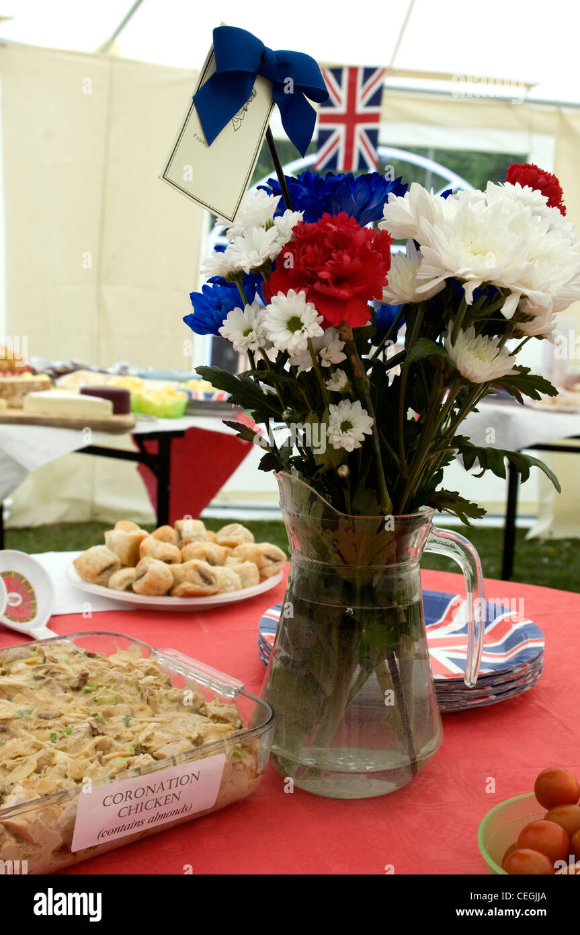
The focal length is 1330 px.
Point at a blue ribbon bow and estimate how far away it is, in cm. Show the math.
Location: (243, 79)
Endpoints: (214, 73), (326, 100)
Span in pixels = √((326 − 214)² + (100 − 73)²) = 115 px
True span ≈ 8.3 cm
Depth = focal length × true span / span in pixels = 1330 × 8.3 / 115 = 96.0 cm
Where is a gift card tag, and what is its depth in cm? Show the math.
Location: (223, 155)
Endpoints: (197, 204), (259, 75)
Span in pixels = √((259 − 197)² + (204 − 75)²) = 143 px
True span ≈ 10.3 cm
Depth = focal length × true span / span in pixels = 1330 × 10.3 / 143 = 95.8 cm
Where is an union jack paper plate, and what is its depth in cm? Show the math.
Location: (451, 650)
Endpoints: (261, 627), (541, 658)
Span in pixels = √((541 − 261)² + (658 − 627)²) = 282 px
True span ≈ 25.5 cm
Depth = focal length × true span / span in pixels = 1330 × 25.5 / 282 = 120.3 cm
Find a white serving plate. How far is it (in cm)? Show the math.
Location: (173, 601)
Endpoints: (66, 575), (279, 582)
Span in pixels = √((279 − 66)² + (582 − 575)²) = 213 px
True span ≈ 21.5 cm
Depth = focal length × true span / span in pixels = 1330 × 21.5 / 213 = 134.2 cm
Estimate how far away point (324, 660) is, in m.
0.962
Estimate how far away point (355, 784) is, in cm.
96.2
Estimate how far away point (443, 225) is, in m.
0.874
